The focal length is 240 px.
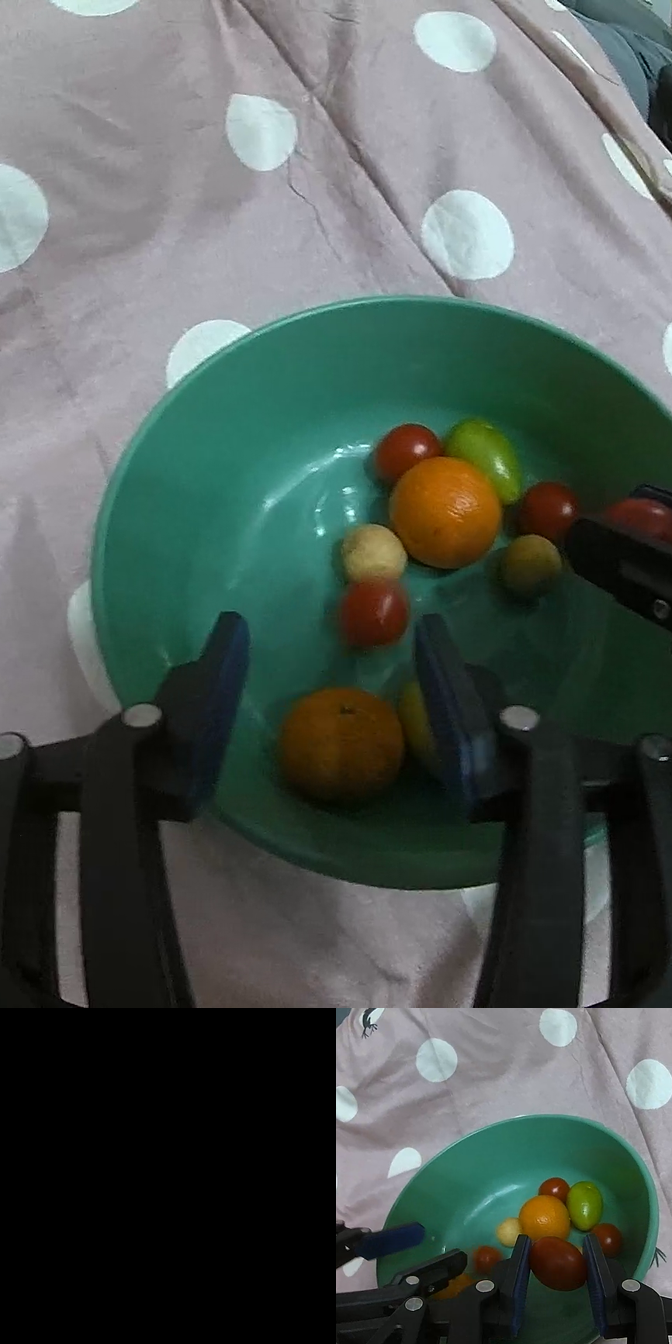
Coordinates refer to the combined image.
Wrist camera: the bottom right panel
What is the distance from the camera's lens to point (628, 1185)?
0.149m

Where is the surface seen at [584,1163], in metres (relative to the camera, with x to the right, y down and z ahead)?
(0.070, -0.011, 0.200)

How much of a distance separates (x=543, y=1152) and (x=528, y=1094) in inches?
6.36

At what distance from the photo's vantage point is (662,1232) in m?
0.172

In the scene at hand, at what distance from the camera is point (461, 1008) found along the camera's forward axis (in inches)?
11.48

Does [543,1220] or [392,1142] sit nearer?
[543,1220]

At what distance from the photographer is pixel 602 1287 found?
0.073 metres

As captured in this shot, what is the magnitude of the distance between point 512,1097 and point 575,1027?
15.2 centimetres

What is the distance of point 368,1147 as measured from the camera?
1.311ft

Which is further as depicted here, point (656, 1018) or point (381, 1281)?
point (656, 1018)

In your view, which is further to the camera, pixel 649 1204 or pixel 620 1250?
pixel 620 1250

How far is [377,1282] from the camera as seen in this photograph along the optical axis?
14.5 cm

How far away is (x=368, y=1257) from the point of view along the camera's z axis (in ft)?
0.461

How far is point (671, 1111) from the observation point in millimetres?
223

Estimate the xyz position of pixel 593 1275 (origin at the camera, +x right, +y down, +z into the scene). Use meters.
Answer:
(0.034, 0.040, 0.083)

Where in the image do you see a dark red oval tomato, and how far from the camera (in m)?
[558, 1263], 0.099 m

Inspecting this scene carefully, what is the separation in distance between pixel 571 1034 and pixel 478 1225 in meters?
0.309

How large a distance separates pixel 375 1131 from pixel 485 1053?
0.758 ft
